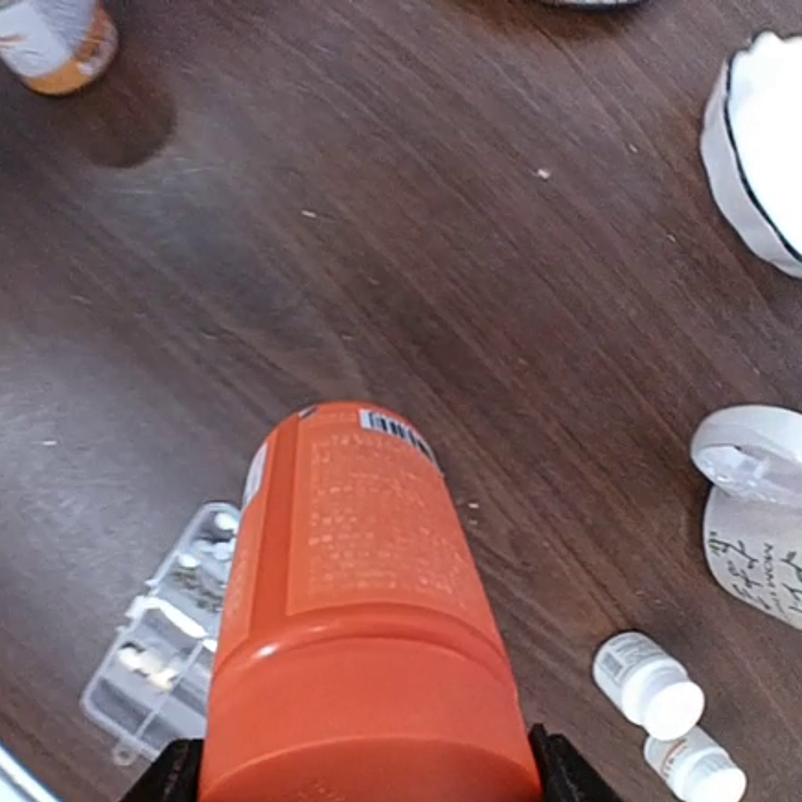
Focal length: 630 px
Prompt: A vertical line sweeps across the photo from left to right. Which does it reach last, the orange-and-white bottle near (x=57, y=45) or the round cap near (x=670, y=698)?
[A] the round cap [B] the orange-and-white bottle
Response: A

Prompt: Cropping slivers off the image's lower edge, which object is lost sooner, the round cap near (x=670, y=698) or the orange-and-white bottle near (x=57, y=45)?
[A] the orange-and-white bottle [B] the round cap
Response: B

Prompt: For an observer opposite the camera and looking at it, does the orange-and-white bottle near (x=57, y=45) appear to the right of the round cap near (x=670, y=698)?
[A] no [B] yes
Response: B

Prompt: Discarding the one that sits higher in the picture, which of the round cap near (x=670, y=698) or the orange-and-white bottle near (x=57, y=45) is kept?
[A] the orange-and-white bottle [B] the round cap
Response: B

